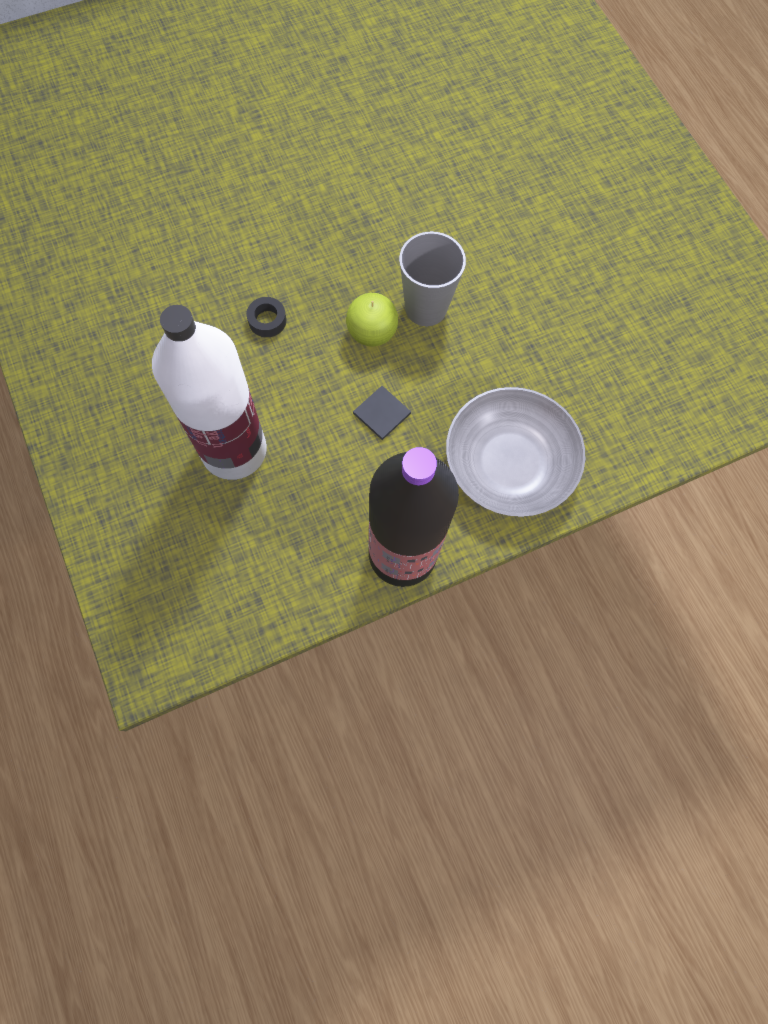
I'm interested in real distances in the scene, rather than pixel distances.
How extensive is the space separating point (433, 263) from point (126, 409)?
46.5 centimetres

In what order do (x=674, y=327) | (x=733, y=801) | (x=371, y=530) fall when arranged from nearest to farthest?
(x=371, y=530)
(x=674, y=327)
(x=733, y=801)

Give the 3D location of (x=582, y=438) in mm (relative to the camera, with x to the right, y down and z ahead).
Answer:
(258, -96, 951)

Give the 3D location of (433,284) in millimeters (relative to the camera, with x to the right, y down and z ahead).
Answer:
(71, -324, 1043)

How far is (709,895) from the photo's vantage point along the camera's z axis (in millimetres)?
1556

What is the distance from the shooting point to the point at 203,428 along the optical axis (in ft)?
2.658

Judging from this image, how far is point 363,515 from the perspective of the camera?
95.3 cm

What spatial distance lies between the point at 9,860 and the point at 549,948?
1.148 metres

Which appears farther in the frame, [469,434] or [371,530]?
[469,434]

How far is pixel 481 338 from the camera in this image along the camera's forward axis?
1038 mm

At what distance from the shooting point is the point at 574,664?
66.91 inches

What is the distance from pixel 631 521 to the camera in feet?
5.942

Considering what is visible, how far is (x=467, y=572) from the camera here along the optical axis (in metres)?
0.932

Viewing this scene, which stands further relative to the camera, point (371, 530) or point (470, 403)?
point (470, 403)

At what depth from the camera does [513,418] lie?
990 mm

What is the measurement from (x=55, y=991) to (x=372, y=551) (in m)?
1.286

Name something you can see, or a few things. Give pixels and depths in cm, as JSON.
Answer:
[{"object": "cup", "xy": [433, 269], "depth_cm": 101.7}, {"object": "bowl", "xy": [515, 451], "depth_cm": 98.1}]

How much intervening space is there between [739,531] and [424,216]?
1190 millimetres
